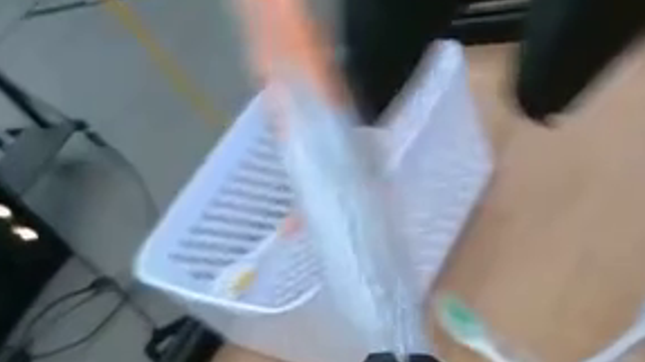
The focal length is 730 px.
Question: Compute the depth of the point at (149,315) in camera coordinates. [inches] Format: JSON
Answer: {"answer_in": 78.1}

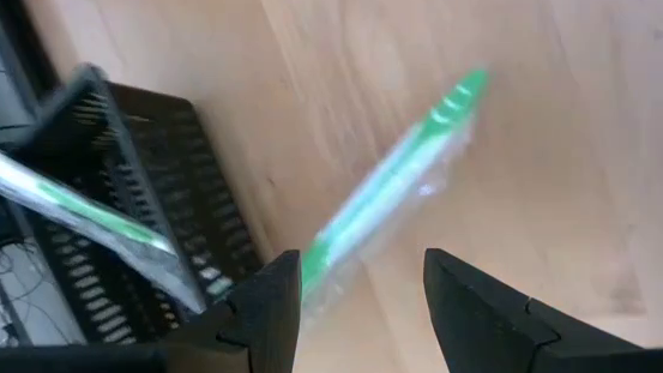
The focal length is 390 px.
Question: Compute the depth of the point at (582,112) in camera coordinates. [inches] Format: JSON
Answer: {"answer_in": 4.6}

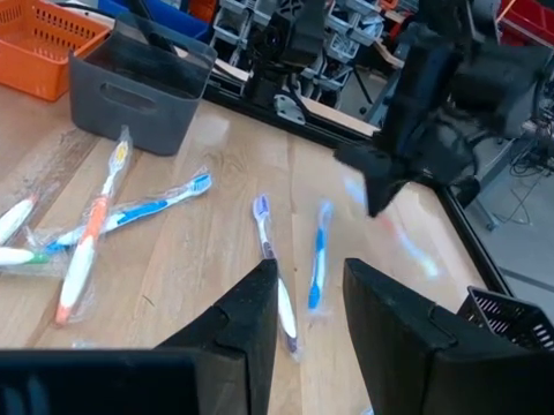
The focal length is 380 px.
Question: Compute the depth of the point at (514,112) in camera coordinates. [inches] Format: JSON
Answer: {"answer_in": 12.9}

